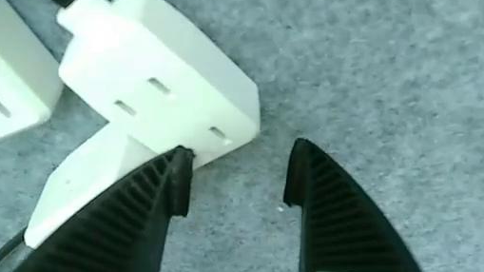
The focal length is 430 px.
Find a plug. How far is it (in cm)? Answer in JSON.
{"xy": [137, 60], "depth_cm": 13.3}
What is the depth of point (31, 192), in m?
0.201
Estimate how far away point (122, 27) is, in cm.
12.8
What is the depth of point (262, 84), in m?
0.175
